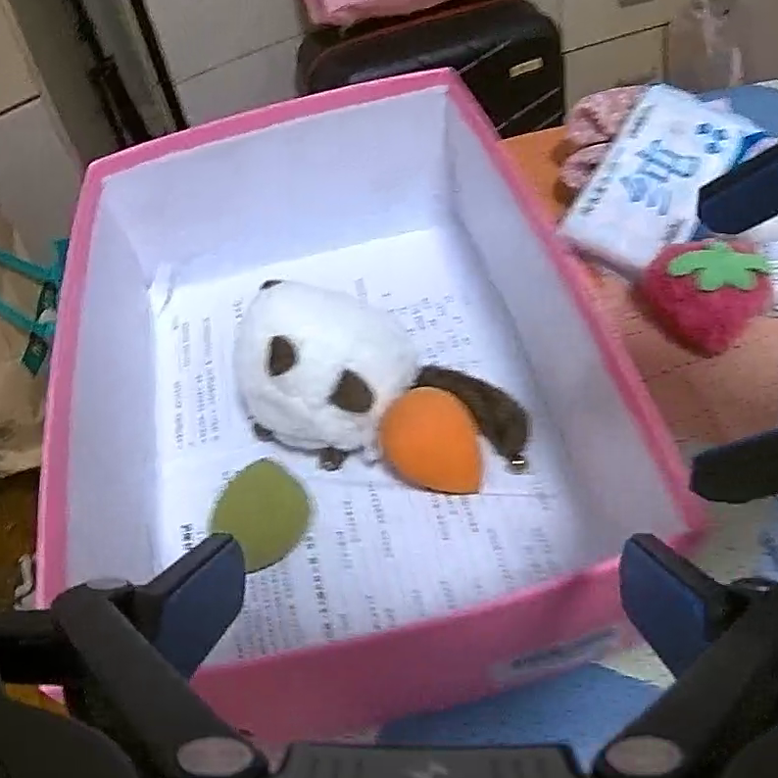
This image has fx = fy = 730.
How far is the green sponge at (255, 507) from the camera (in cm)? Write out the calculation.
Real size ≈ 4.2 cm
Edges: (229, 479), (294, 549)
Size in pixels = √((294 − 229)² + (549 − 479)²) = 96 px
Distance = focal length × real size / size in pixels = 730 × 4.2 / 96 = 31.9 cm
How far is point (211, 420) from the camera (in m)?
0.373
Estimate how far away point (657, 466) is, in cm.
21.7
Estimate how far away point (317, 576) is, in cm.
31.2
